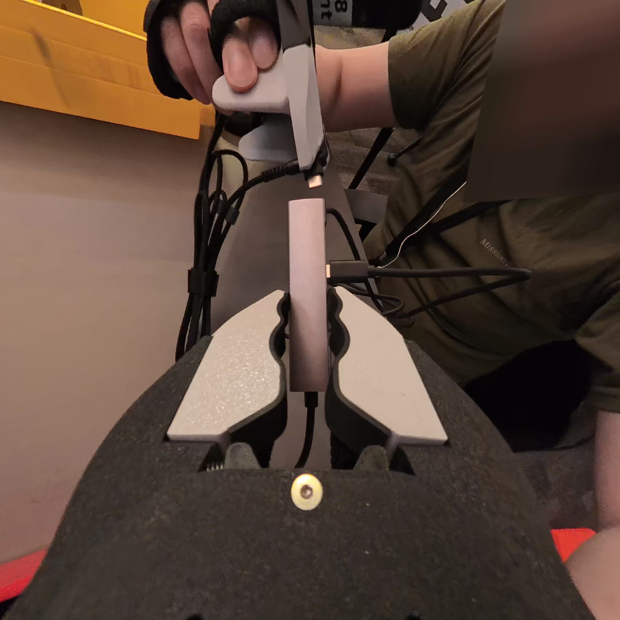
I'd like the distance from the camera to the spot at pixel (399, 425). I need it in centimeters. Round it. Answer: Approximately 7 centimetres.
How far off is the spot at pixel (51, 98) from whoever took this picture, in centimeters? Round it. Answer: That's 28 centimetres.
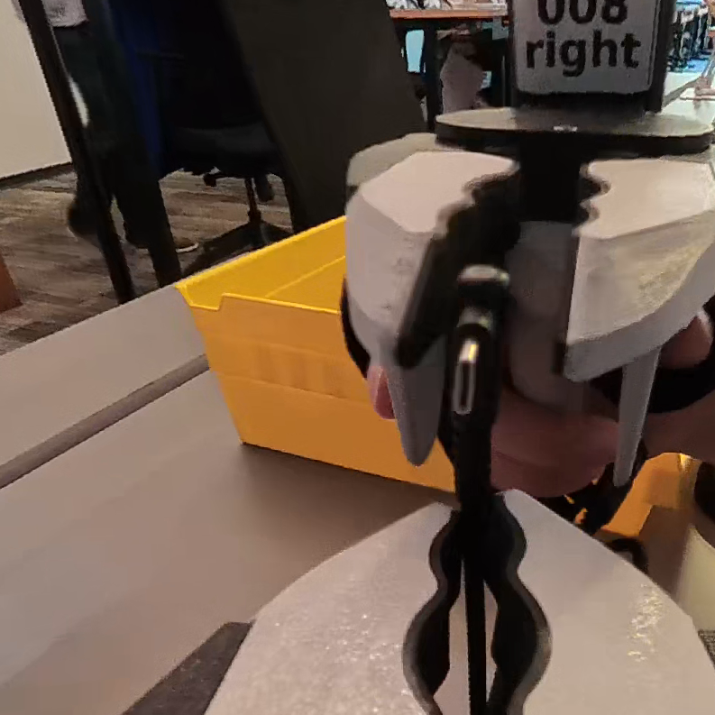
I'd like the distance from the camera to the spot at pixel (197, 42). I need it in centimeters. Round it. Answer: Approximately 308 centimetres.
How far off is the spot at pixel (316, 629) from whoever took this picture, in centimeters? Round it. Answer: That's 9 centimetres.
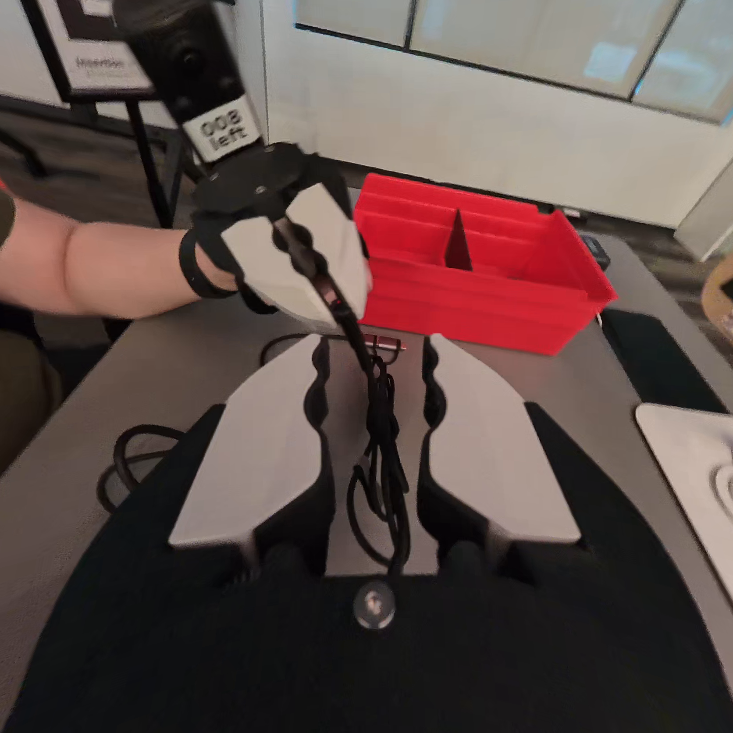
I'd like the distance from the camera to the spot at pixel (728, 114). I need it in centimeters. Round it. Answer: Approximately 228 centimetres.
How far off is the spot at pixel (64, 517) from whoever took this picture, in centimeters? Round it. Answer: That's 25 centimetres.
